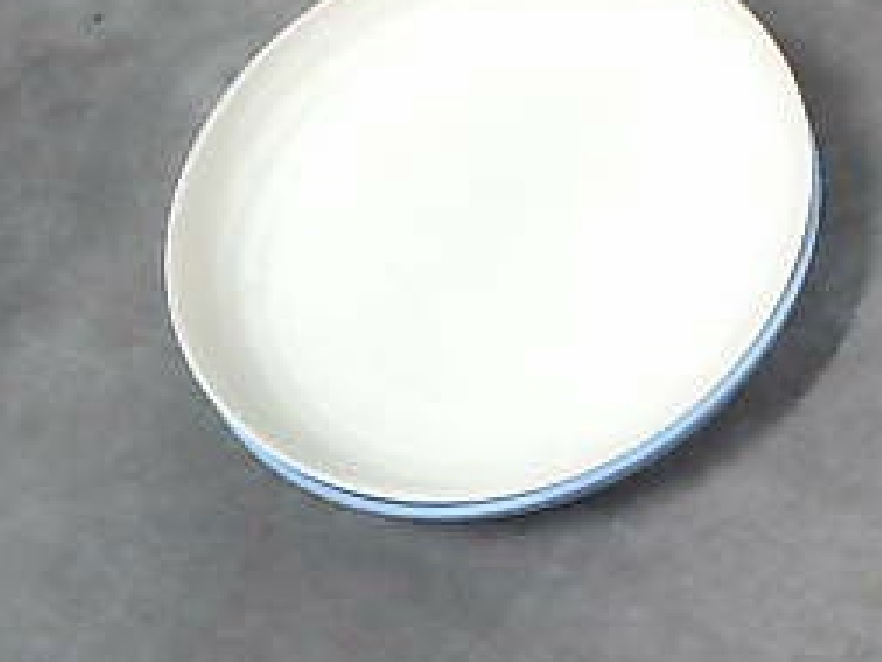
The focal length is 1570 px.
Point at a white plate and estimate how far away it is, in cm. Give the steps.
Pixel: (491, 218)
Opposite edges: (196, 374), (788, 78)
Size in pixels = sqrt((788 - 196)**2 + (374 - 78)**2) = 662 px
Physical size ~ 19.9 cm
Distance from the camera = focal length * physical size / size in pixels = 1570 * 19.9 / 662 = 47.2 cm
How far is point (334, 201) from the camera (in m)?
0.520
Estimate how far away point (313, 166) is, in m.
0.524
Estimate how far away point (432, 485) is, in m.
0.451
